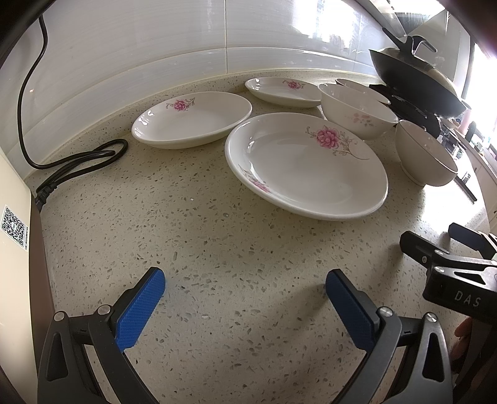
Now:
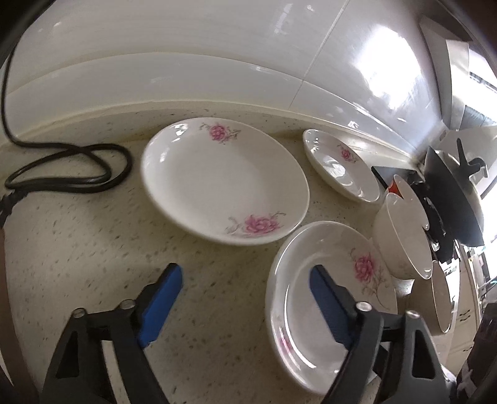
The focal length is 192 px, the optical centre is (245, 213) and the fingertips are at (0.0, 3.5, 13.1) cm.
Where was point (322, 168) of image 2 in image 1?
[269, 96]
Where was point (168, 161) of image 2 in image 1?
[151, 127]
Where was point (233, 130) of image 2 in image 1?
[190, 100]
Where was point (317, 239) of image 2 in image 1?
[267, 127]
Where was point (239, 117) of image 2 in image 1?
[191, 90]
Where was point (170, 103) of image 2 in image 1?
[141, 100]
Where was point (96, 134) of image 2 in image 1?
[97, 140]
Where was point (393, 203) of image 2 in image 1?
[328, 86]
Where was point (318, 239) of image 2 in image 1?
[267, 127]
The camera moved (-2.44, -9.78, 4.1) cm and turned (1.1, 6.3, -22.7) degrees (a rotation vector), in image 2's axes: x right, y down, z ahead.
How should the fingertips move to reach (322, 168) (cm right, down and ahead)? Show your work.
Match in image 1: (269, 96)
Lens distortion: too large to triangulate
Depth ~ 21.4 cm
Right of the camera ~ 9.3 cm
Down from the camera ~ -5.4 cm
From the fingertips = (right, down, depth) - fingertips = (9.3, -5.4, 21.4) - (0.0, 3.5, 13.1) = (9.3, -8.9, 8.3) cm
Between the fingers? no
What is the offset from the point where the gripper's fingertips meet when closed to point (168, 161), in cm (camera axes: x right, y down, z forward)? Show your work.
Match in image 1: (151, 127)
Lens distortion: too large to triangulate
Depth ~ 15.2 cm
Right of the camera ~ -6.7 cm
Down from the camera ~ -4.5 cm
From the fingertips = (right, down, depth) - fingertips = (-6.7, -4.5, 15.2) - (0.0, 3.5, 13.1) = (-6.7, -8.0, 2.1) cm
Between the fingers? no
